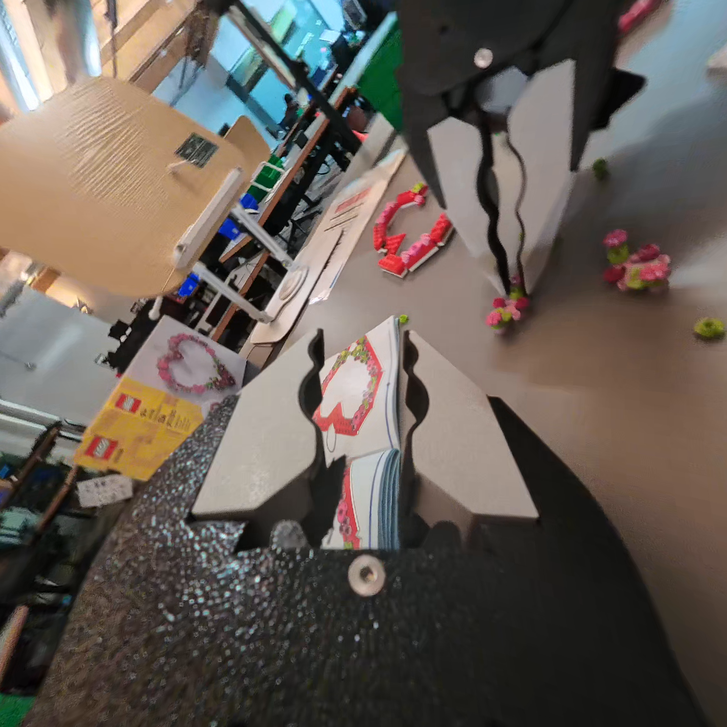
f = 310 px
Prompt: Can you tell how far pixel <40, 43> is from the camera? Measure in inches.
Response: Around 113.9 inches.

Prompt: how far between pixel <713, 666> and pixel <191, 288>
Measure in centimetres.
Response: Around 421.1 centimetres.

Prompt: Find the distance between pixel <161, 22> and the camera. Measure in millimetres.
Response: Around 4692 millimetres.

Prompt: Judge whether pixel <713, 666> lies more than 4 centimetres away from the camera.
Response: Yes.

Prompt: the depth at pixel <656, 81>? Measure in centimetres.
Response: Around 20.1 centimetres.

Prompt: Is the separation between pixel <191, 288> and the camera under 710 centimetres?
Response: Yes.

